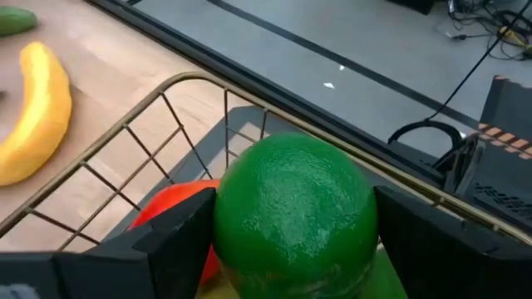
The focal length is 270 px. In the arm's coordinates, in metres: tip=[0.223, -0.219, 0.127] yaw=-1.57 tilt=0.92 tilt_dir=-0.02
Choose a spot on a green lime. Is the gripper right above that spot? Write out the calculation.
Green lime: at (293, 211)
Where the gripper would land: (293, 196)
Offset right in the image ≈ -0.004 m
Offset up in the image ≈ -0.015 m
Image right, in the arm's axes = (cos(yaw), sin(yaw)) = (cos(-1.57), sin(-1.57)) = (0.001, -1.000)
Image up, in the arm's axes = (-sin(yaw), cos(yaw)) = (1.000, 0.001)
Move = offset right × image right + offset up × image up = -0.004 × (0.001, -1.000) + (-0.015) × (1.000, 0.001) = (-0.015, 0.004) m
Goal = tip + move = (0.223, -0.219) + (-0.015, 0.004) = (0.208, -0.215) m
Length of the move = √((-0.015)² + 0.004²) = 0.016 m
Lined up (within 0.02 m)? 0.016 < 0.02, so yes
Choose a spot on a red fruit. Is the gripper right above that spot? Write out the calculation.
Red fruit: at (173, 195)
Where the gripper would land: (293, 196)
Offset right in the image ≈ -0.065 m
Offset up in the image ≈ 0.019 m
Image right, in the arm's axes = (cos(yaw), sin(yaw)) = (cos(-1.57), sin(-1.57)) = (0.001, -1.000)
Image up, in the arm's axes = (-sin(yaw), cos(yaw)) = (1.000, 0.001)
Move = offset right × image right + offset up × image up = -0.065 × (0.001, -1.000) + 0.019 × (1.000, 0.001) = (0.019, 0.065) m
Goal = tip + move = (0.223, -0.219) + (0.019, 0.065) = (0.242, -0.154) m
Length of the move = √(0.019² + 0.065²) = 0.068 m
Lined up (within 0.02 m)? 0.068 ≥ 0.02, so no
